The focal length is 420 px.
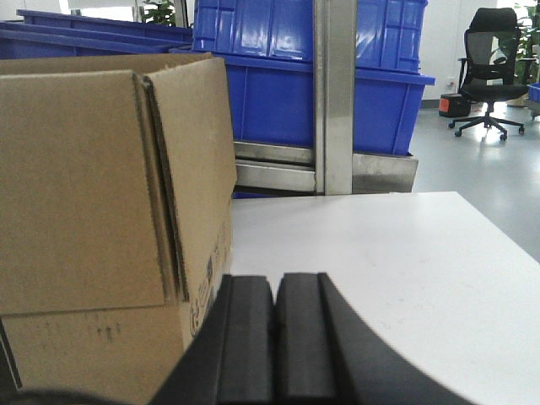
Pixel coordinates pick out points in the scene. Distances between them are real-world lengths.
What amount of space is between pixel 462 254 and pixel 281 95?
40.6cm

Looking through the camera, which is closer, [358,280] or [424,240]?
[358,280]

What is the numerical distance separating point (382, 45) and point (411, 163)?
219 mm

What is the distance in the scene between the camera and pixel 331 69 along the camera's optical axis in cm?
67.0

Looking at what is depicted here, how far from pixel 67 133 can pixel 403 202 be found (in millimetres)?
588

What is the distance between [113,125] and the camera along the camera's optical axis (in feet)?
0.703

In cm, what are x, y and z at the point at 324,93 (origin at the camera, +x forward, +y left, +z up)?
(68.8, -9.1, 15.7)

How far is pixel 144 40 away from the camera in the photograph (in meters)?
0.775

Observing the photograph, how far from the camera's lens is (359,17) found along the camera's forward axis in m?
0.728

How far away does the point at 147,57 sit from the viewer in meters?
0.462

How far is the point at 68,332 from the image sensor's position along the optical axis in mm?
263

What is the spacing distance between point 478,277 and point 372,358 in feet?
1.576

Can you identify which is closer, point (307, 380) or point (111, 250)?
point (307, 380)

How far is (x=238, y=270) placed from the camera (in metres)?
0.525

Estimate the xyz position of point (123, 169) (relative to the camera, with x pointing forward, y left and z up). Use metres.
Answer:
(0.222, 0.078, 0.010)

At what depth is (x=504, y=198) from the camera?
230.3 centimetres

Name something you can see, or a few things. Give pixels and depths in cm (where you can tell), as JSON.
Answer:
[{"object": "box", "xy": [94, 195], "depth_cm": 22.7}, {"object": "upright post", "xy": [335, 94], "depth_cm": 68.3}, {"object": "office chair", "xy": [489, 67]}]

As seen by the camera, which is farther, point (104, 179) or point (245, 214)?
point (245, 214)
